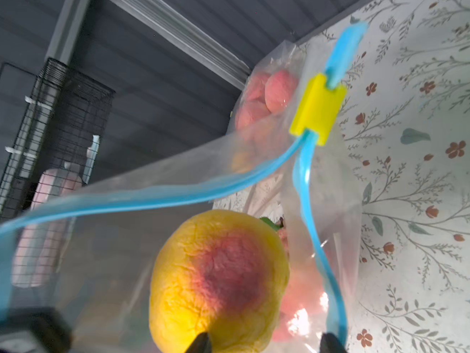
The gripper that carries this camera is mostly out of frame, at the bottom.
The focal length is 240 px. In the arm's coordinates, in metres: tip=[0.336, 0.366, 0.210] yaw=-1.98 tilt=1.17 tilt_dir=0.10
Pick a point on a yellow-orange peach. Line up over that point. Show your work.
Yellow-orange peach: pixel (221, 284)
Going straight down, the gripper lands at: (440, 344)
Error right in the picture ~ -0.007 m
Error up in the picture ~ 0.021 m
Picture right, in the arm's axes = (cos(yaw), sin(yaw)) = (cos(-1.98), sin(-1.98)) = (-0.398, -0.917)
Picture up, in the arm's axes = (-sin(yaw), cos(yaw)) = (0.917, -0.398)
Move = error right * picture right + error up * picture up = -0.007 * (-0.398, -0.917) + 0.021 * (0.917, -0.398) = (0.022, -0.002) m
Goal = tip + move = (0.336, 0.366) + (0.022, -0.002) = (0.358, 0.364) m
Length of the move = sqrt(0.022**2 + (-0.002)**2) = 0.022 m
Already lined up (within 0.02 m)? 0.022 >= 0.02, so no
